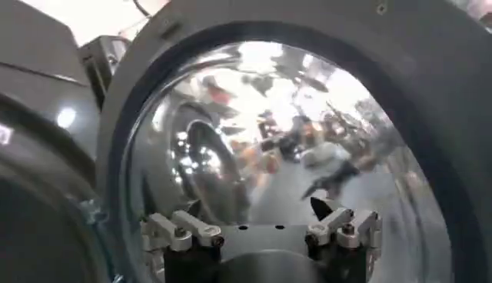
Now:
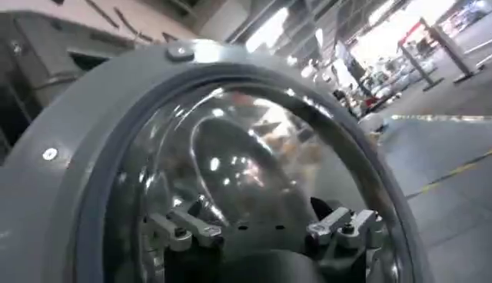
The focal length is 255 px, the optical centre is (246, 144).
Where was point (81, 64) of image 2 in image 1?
hidden
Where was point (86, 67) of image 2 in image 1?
hidden
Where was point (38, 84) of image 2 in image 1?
[110, 84]
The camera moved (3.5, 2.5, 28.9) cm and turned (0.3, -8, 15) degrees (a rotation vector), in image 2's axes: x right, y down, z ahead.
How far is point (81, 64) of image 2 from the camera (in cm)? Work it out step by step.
In image 1: hidden, so can't triangulate
Estimated depth: about 43.4 cm
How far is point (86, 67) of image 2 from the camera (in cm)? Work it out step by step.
In image 1: hidden, so can't triangulate
Estimated depth: about 44.2 cm
